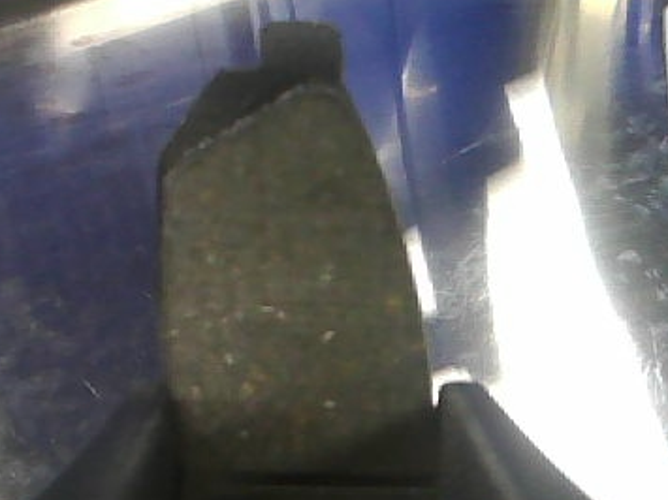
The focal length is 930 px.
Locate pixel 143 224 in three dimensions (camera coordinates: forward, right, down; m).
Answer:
(0.454, -0.094, -0.013)

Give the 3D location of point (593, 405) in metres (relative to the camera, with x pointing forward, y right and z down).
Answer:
(0.396, 0.108, 0.065)

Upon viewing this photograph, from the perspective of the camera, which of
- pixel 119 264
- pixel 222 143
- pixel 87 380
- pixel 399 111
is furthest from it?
pixel 399 111

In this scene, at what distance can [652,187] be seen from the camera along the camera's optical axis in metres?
0.502

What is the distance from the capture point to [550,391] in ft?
1.308

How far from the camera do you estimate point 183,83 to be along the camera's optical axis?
54.6 centimetres

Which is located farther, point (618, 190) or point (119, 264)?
point (618, 190)

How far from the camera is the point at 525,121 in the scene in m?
0.539

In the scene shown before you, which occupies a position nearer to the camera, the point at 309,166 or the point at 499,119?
the point at 309,166

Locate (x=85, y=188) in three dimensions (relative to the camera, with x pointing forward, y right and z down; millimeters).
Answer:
(471, -127, -31)

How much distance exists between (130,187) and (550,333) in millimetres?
220

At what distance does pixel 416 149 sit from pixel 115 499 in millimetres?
434

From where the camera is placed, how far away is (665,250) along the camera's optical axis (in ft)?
1.531

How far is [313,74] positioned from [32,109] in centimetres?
44.4

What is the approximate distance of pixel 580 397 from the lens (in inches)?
15.70

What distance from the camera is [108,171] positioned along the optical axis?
19.00 inches

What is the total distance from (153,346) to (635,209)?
25.8 cm

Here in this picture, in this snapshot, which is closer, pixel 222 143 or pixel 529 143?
pixel 222 143

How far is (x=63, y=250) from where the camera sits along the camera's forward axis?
0.438m

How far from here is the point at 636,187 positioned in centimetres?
50.1

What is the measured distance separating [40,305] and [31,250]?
36 mm

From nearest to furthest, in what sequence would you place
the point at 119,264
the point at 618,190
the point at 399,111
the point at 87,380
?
the point at 87,380, the point at 119,264, the point at 618,190, the point at 399,111

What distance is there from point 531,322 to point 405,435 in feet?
1.050
